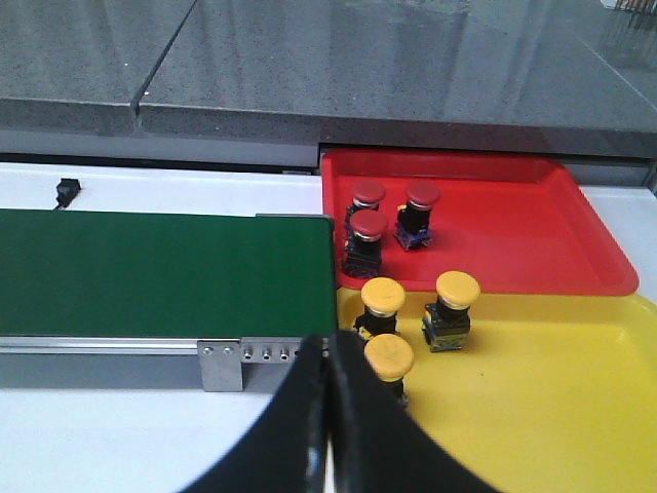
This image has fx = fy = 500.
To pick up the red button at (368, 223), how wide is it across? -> 3.5 cm.
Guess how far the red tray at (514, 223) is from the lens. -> 62.5 cm.
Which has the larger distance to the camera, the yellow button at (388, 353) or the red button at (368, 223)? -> The red button.
